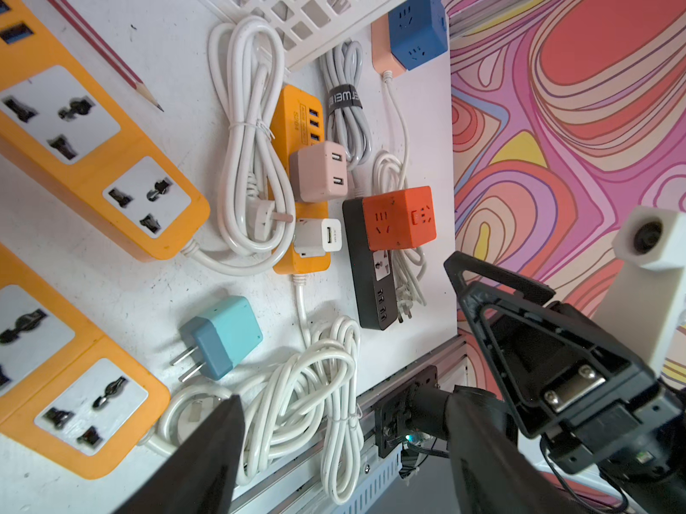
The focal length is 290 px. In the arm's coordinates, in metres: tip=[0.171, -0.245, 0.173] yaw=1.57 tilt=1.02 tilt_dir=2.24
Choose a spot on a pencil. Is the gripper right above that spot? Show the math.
Pencil: at (82, 25)
Where the gripper would land: (156, 346)
Error right in the picture: about -0.049 m
Error up in the picture: about 0.182 m
Picture right, in the arm's axes = (cos(yaw), sin(yaw)) = (cos(1.57), sin(1.57)) = (0.001, 1.000)
Picture up, in the arm's axes = (-sin(yaw), cos(yaw)) = (-1.000, 0.001)
Move = error right * picture right + error up * picture up = -0.049 * (0.001, 1.000) + 0.182 * (-1.000, 0.001) = (-0.182, -0.049) m
New position = tip + move = (0.171, -0.245) + (-0.182, -0.049) = (-0.011, -0.294) m
Length of the move = sqrt((-0.182)^2 + (-0.049)^2) = 0.188 m
Lined up (within 0.02 m)? 0.188 >= 0.02, so no
